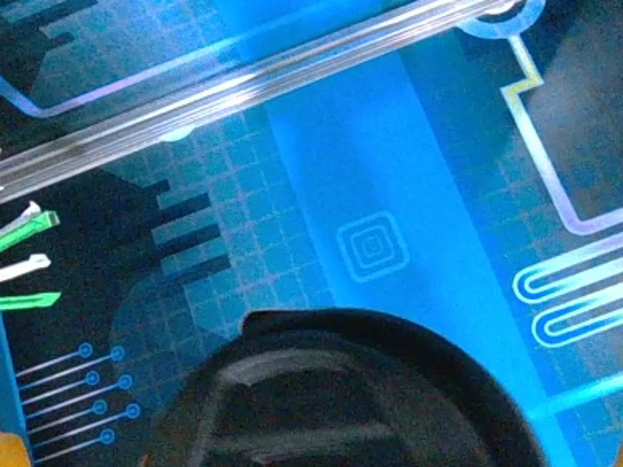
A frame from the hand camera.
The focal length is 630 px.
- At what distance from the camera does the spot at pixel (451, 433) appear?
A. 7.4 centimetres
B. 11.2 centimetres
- B
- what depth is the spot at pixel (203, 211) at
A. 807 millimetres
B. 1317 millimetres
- A
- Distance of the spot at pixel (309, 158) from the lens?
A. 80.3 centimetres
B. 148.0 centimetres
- A
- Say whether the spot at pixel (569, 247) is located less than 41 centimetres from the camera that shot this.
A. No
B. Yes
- A
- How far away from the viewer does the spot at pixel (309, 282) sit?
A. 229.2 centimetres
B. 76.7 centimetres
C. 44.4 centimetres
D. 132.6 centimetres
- B
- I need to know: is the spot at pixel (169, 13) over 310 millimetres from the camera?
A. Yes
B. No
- A
